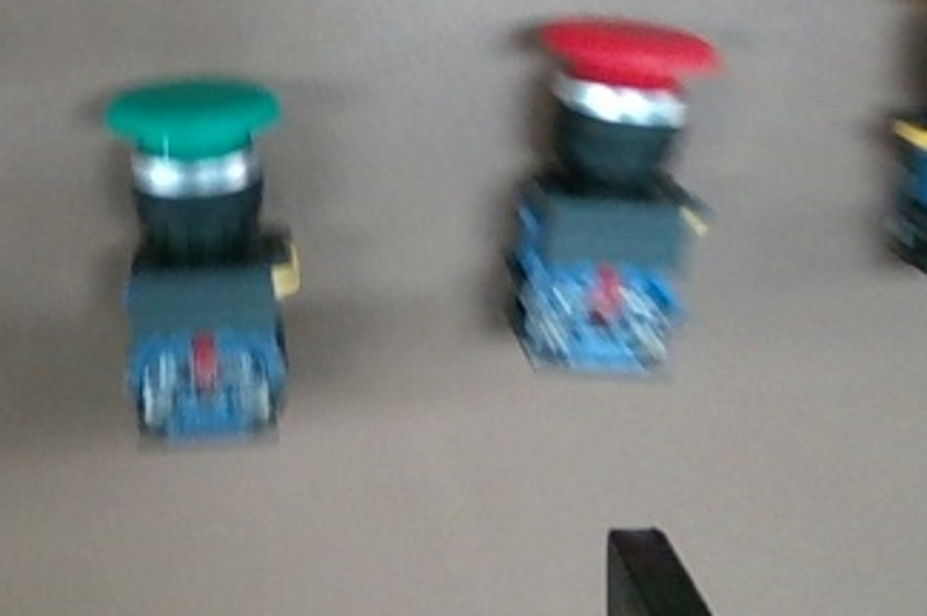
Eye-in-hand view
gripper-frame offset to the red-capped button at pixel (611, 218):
right: 0.069 m, up: 0.035 m, forward: 0.085 m
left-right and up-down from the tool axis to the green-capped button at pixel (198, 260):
left: 0.023 m, up: 0.025 m
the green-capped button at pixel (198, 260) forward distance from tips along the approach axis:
0.087 m
